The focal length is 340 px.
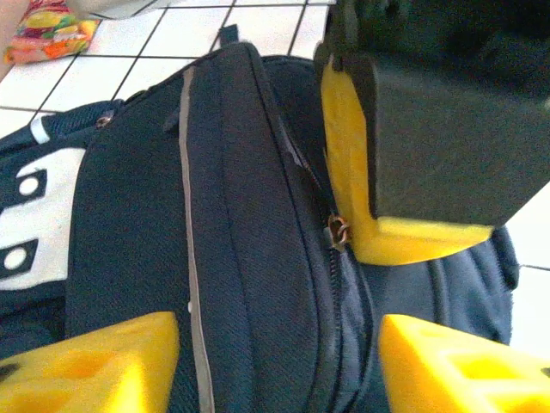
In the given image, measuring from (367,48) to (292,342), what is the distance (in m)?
0.087

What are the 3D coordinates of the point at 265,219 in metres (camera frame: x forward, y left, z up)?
(0.132, 0.003, -0.004)

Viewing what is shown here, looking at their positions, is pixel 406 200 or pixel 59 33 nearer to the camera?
pixel 406 200

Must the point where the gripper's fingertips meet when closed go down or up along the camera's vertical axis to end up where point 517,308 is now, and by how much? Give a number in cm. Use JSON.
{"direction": "down", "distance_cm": 3.3}

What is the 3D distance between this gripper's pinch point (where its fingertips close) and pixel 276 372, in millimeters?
26

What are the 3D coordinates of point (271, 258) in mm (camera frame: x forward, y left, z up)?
(125, 1, -18)

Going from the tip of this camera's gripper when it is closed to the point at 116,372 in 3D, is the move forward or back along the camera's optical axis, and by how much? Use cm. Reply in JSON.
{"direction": "back", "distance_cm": 3.1}

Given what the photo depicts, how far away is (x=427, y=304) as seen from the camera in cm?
12.8

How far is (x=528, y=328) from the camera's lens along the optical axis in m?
0.220

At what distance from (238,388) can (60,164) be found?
0.729ft

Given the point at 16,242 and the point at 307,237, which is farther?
the point at 16,242

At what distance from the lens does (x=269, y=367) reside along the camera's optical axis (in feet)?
0.369

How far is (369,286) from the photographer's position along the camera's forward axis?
0.124 metres

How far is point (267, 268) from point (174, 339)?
43mm

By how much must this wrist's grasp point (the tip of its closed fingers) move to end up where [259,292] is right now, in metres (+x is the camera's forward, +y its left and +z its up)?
(0.028, 0.007, 0.004)

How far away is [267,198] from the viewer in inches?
5.33

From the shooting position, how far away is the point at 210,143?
16.5cm

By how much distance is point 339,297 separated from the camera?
0.113 meters

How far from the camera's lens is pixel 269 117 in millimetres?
152

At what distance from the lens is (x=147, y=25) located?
46.6cm

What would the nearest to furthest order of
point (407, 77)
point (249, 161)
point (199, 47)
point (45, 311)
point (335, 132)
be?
point (407, 77) → point (335, 132) → point (249, 161) → point (45, 311) → point (199, 47)

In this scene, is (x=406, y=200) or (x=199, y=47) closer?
(x=406, y=200)

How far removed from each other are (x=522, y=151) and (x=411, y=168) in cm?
2.5

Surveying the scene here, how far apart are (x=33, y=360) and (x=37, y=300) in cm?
16.4

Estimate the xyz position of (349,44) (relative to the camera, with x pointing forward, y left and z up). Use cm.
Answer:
(7.9, -1.8, 3.8)

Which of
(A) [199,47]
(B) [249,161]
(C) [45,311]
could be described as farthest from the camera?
(A) [199,47]
